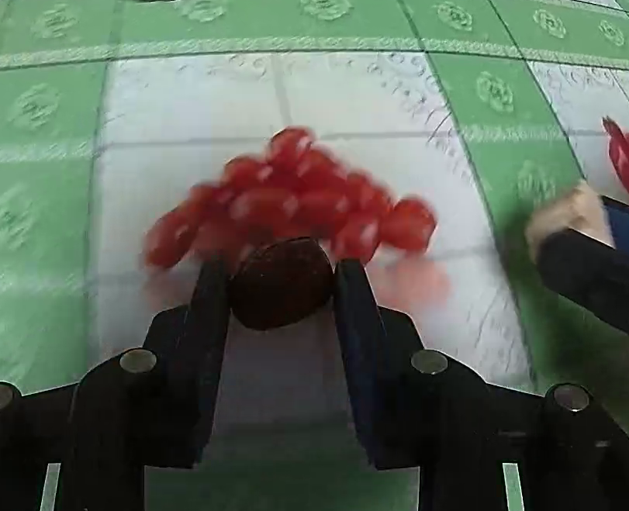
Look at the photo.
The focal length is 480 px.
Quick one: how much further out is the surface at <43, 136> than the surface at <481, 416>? 7.9 cm
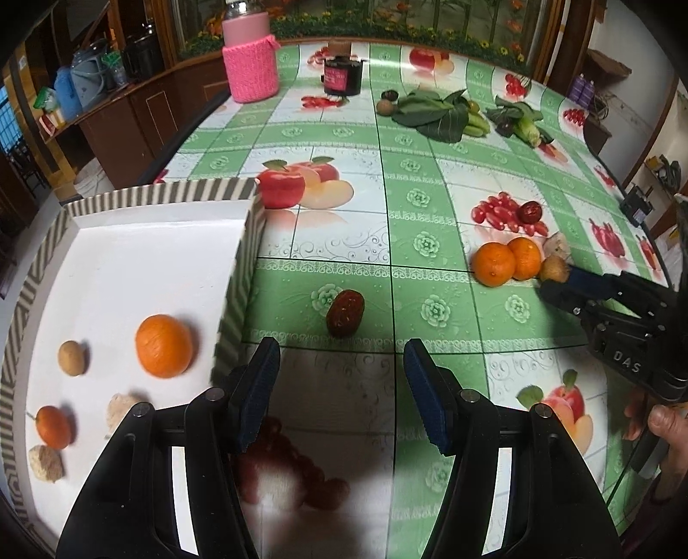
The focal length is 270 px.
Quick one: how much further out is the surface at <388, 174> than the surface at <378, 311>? 6.6 cm
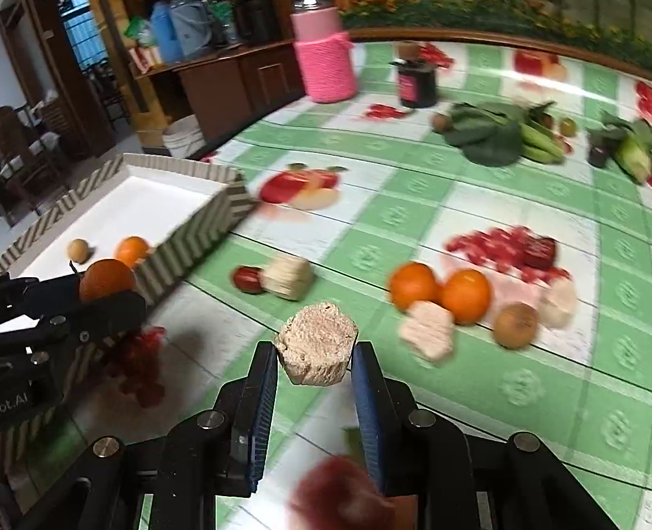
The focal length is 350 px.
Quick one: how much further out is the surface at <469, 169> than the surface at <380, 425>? 22.7 cm
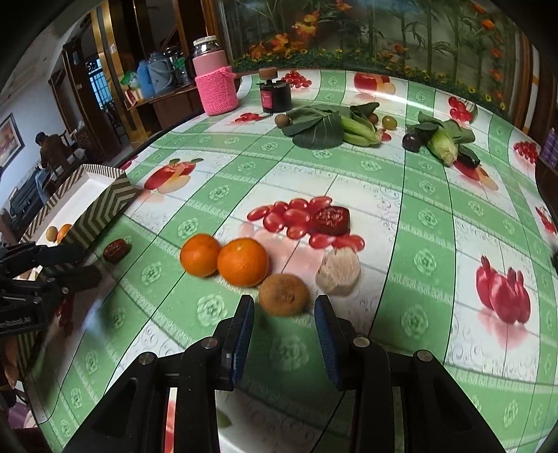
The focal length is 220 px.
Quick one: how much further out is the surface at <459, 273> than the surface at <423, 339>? 2.1 cm
